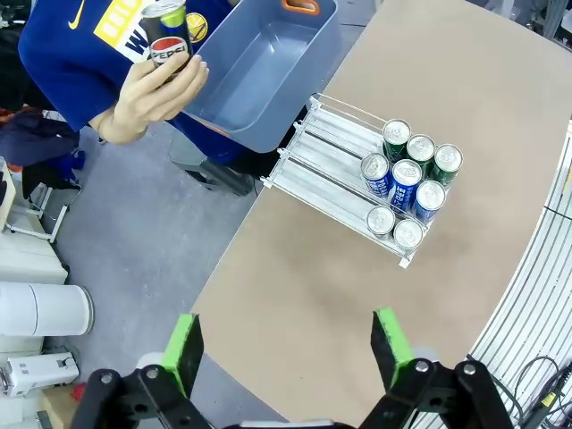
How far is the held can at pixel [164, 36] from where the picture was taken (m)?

0.304 m

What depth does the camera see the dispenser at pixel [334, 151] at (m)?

0.721 m

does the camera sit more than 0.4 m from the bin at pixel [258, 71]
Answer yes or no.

Yes

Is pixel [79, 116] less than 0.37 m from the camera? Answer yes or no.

No

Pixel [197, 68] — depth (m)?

0.354 m

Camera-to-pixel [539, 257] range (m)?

0.640 m

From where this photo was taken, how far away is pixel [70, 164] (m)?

2.156 m

